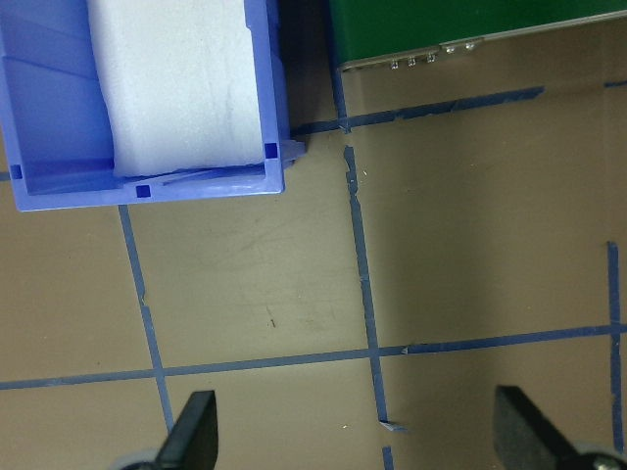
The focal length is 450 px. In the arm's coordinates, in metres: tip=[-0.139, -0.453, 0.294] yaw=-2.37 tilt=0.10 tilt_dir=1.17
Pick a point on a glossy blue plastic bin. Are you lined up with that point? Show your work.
Glossy blue plastic bin: at (53, 112)
Where the gripper would land: (356, 249)
Offset right in the picture ≈ -0.236 m
Offset up in the picture ≈ 0.129 m
Picture right, in the arm's axes = (cos(yaw), sin(yaw)) = (cos(-2.37), sin(-2.37)) = (-0.717, -0.697)
Picture up, in the arm's axes = (-sin(yaw), cos(yaw)) = (0.697, -0.717)
Move = offset right × picture right + offset up × picture up = -0.236 × (-0.717, -0.697) + 0.129 × (0.697, -0.717) = (0.259, 0.072) m
Goal = tip + move = (-0.139, -0.453) + (0.259, 0.072) = (0.120, -0.381) m
Distance to move = √(0.259² + 0.072²) = 0.269 m
Lined up (within 0.02 m)? 0.269 ≥ 0.02, so no
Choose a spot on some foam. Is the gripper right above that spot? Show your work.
Foam: at (174, 63)
Where the gripper would land: (356, 249)
Offset right in the picture ≈ -0.158 m
Offset up in the picture ≈ 0.175 m
Picture right, in the arm's axes = (cos(yaw), sin(yaw)) = (cos(-2.37), sin(-2.37)) = (-0.717, -0.697)
Picture up, in the arm's axes = (-sin(yaw), cos(yaw)) = (0.697, -0.717)
Move = offset right × picture right + offset up × picture up = -0.158 × (-0.717, -0.697) + 0.175 × (0.697, -0.717) = (0.235, -0.015) m
Goal = tip + move = (-0.139, -0.453) + (0.235, -0.015) = (0.096, -0.468) m
Distance to move = √(0.235² + (-0.015)²) = 0.235 m
Lined up (within 0.02 m)? 0.235 ≥ 0.02, so no
